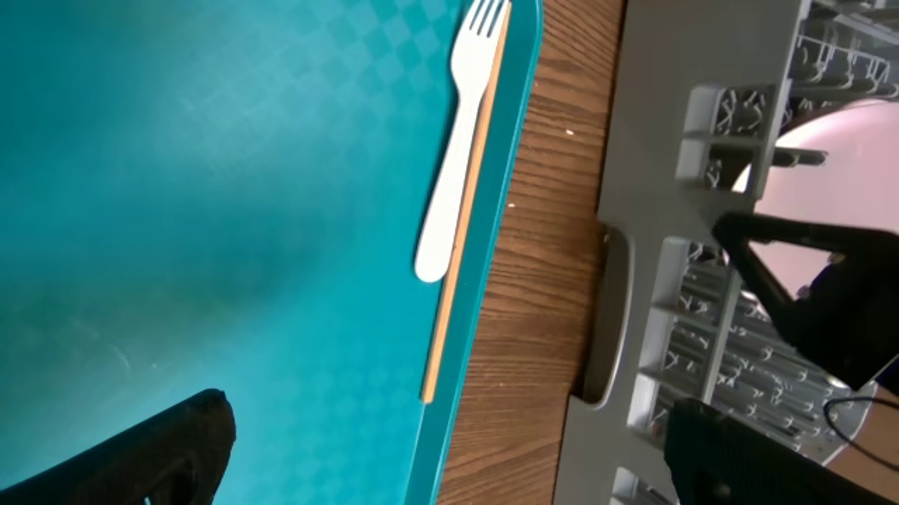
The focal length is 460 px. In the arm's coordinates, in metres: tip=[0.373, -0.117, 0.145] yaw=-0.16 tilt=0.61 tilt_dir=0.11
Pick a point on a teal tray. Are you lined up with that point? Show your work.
Teal tray: pixel (222, 125)
Spot straight below the gripper: (271, 245)
Offset right in the image ≈ -0.014 m
Offset up in the image ≈ 0.055 m
Image right, in the arm's axes = (cos(yaw), sin(yaw)) = (cos(-0.16), sin(-0.16)) = (0.987, -0.159)
Image up, in the arm's axes = (-sin(yaw), cos(yaw)) = (0.159, 0.987)
Move = offset right × image right + offset up × image up = -0.014 × (0.987, -0.159) + 0.055 × (0.159, 0.987) = (-0.005, 0.057) m
Goal = tip + move = (0.373, -0.117) + (-0.005, 0.057) = (0.368, -0.060) m
Length of the move = √((-0.005)² + 0.057²) = 0.057 m
Lined up (within 0.02 m)? 0.057 ≥ 0.02, so no
